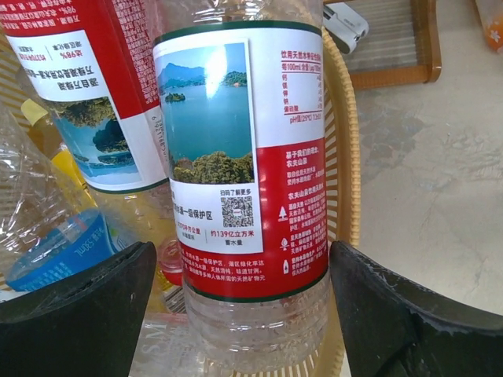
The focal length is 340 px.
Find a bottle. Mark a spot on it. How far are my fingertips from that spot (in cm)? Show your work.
Where the fingertips would meet: pixel (241, 246), depth ≈ 14.8 cm
Bottle: pixel (238, 50), depth ≈ 10.0 cm
Ahead = object depth - fingertip depth = 10.0 - 14.8 = -4.8 cm
Right of the fingertips ≈ 0.1 cm
Down from the fingertips ≈ -6.6 cm
Straight-line distance = √(ahead² + right² + down²) = √((-4.8)² + 0.1² + (-6.6)²) = 8.2 cm
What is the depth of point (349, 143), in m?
0.146
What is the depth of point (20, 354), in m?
0.064
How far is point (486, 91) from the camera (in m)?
0.428
